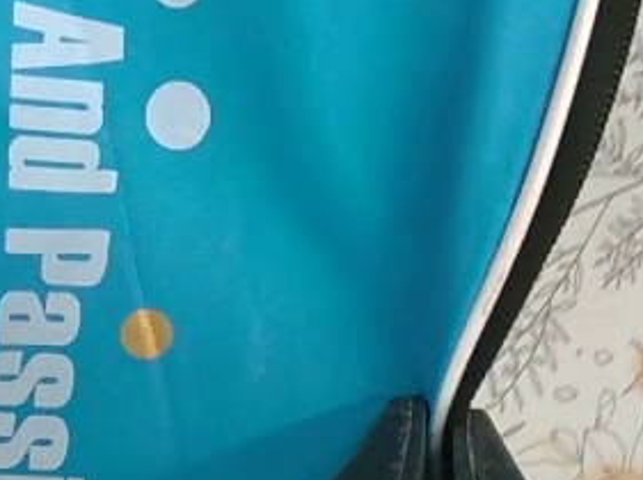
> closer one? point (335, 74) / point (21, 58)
point (335, 74)
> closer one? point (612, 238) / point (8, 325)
point (8, 325)
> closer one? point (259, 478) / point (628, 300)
point (259, 478)
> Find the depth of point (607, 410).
approx. 0.240m
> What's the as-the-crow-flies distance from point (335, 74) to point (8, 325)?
approx. 0.075m
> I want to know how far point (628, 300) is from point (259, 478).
approx. 0.130m
